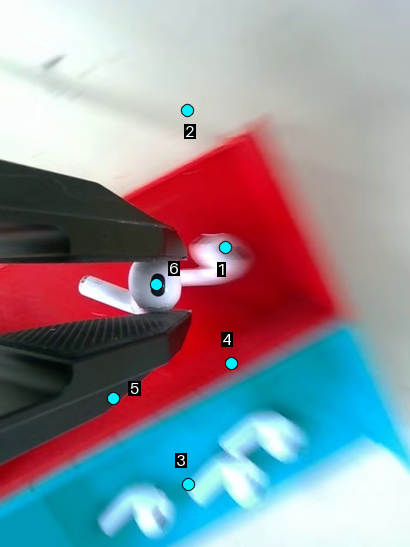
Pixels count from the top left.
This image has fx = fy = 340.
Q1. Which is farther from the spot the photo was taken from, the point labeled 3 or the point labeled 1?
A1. the point labeled 3

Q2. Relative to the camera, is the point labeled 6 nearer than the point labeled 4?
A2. yes

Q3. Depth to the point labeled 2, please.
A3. 15.0 centimetres

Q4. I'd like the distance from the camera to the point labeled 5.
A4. 6.6 centimetres

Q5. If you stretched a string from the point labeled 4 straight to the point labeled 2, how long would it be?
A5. 11.1 centimetres

